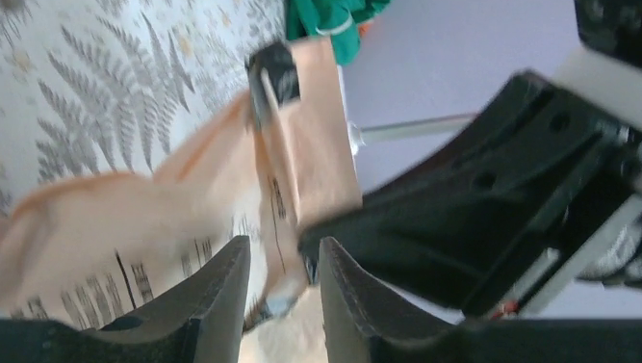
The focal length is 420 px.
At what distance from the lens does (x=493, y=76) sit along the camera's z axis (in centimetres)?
67.7

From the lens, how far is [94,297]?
13.9 cm

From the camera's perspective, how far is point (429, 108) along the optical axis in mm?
722

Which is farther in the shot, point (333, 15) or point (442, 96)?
point (442, 96)

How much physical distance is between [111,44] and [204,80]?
3.93 inches

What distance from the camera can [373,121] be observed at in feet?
2.486

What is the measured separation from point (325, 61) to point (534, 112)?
3.37 inches

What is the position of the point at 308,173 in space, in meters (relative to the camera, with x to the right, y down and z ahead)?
(-0.006, -0.003, 0.170)

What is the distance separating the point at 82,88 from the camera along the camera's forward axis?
0.231 m

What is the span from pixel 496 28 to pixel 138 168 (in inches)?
23.21

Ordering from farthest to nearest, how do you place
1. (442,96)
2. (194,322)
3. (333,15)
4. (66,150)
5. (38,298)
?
(442,96)
(333,15)
(66,150)
(38,298)
(194,322)

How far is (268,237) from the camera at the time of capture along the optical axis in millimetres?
178

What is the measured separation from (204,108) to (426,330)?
0.313 metres

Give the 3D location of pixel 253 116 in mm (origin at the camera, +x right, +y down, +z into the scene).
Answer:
(-27, -26, 165)

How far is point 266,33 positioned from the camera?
0.470 m

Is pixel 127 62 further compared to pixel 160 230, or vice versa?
pixel 127 62

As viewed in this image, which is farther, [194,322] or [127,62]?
[127,62]

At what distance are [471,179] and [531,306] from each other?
0.061m

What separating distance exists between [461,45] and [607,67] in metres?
0.538

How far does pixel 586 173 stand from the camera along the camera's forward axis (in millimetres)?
159

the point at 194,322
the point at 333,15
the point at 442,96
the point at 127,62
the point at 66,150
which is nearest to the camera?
the point at 194,322

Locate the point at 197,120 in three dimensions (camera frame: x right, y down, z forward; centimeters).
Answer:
(-10.2, -5.0, 33.4)

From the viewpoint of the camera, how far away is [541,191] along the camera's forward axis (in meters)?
0.165
